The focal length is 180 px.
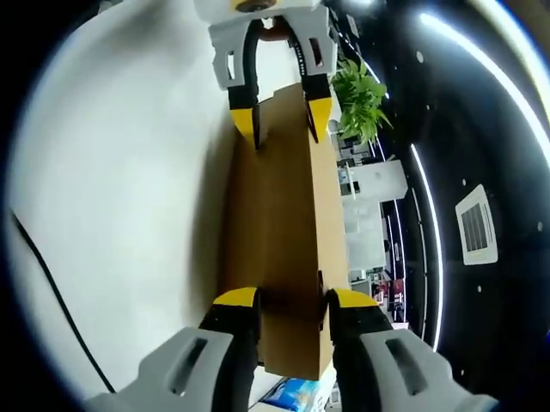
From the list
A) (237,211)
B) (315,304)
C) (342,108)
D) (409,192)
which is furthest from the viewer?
(409,192)

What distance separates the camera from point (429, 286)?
3009 mm

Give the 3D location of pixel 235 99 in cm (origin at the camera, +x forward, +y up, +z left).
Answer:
(13.6, 9.8, 4.6)

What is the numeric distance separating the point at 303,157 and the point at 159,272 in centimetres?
14.3

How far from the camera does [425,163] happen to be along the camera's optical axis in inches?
109.57

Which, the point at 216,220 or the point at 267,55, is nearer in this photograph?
the point at 216,220

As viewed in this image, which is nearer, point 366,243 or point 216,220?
point 216,220

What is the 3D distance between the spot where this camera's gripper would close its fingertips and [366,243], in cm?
107.8

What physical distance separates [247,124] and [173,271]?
0.14 meters

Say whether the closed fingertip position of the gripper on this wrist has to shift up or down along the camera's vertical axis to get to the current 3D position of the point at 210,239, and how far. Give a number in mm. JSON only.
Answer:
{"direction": "up", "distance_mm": 27}

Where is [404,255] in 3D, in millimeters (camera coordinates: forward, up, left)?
(3860, -1204, -3020)

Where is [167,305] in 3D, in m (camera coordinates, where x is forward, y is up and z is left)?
(0.098, -0.072, 0.089)

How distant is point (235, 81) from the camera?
12.4 centimetres

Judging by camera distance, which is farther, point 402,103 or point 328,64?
point 402,103

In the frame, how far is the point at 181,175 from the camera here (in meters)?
0.14

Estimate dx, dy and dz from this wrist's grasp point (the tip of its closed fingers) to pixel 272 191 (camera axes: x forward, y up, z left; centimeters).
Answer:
(1.4, 6.9, 2.3)

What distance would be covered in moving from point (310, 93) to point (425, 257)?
4641 mm

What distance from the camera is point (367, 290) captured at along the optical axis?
2.19 m

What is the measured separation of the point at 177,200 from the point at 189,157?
1.72 inches

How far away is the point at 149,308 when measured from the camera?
8.4cm

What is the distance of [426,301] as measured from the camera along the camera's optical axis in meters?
2.96

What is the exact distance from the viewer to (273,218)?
132mm

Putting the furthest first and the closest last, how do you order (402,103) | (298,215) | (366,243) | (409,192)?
1. (409,192)
2. (402,103)
3. (366,243)
4. (298,215)

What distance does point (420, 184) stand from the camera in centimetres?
324.8

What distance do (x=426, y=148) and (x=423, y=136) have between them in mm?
263

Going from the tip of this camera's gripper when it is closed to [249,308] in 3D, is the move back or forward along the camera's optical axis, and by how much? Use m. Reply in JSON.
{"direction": "back", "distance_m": 0.046}

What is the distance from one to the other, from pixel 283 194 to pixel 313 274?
0.06 m
